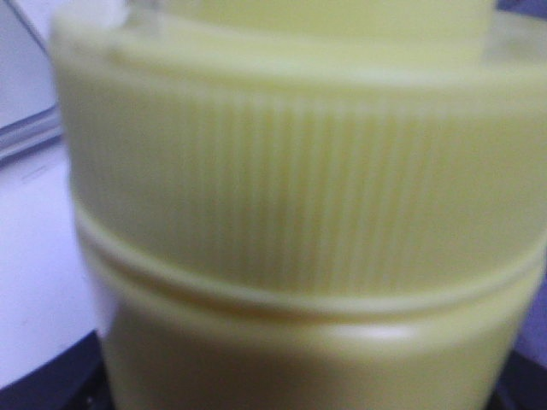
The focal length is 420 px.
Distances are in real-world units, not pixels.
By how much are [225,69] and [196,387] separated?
0.395ft

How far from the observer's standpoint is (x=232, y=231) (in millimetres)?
148

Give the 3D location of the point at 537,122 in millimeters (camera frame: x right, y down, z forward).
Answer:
(107, -29, 171)

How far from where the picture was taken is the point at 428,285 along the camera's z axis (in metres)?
0.165

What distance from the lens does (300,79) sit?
6.60 inches

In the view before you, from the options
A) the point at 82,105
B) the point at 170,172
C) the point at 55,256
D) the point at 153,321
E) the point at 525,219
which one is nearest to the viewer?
the point at 153,321

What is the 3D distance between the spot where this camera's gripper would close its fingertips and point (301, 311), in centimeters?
2.6

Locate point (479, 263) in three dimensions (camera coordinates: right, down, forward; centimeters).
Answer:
(8.7, 2.8, 17.6)

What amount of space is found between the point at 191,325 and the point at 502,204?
164 mm

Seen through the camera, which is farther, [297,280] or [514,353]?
[297,280]

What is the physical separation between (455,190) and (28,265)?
22.0 cm

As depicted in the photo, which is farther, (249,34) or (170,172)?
(249,34)

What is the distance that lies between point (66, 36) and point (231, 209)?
96mm

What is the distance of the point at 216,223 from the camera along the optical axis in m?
0.148

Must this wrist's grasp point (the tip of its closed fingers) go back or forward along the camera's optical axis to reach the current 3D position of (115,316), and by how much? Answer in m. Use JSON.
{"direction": "back", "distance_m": 0.020}

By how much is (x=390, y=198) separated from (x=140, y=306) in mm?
97

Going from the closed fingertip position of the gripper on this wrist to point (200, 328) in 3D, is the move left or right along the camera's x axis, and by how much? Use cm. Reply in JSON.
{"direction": "left", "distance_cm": 1.7}

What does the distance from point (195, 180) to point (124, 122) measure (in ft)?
0.119

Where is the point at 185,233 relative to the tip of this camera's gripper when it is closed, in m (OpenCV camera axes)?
(-0.030, -0.020, 0.017)

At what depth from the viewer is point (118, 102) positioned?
0.482 ft

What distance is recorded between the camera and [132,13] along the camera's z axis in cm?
16.6

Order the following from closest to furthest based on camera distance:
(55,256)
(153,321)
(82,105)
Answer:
(153,321) < (82,105) < (55,256)

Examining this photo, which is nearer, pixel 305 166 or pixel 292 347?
pixel 292 347

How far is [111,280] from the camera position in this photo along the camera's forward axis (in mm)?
117

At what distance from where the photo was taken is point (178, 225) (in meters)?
0.133

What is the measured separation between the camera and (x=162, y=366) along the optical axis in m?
0.074

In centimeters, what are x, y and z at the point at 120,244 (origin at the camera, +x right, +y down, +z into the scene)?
(-4.6, 1.5, 13.0)
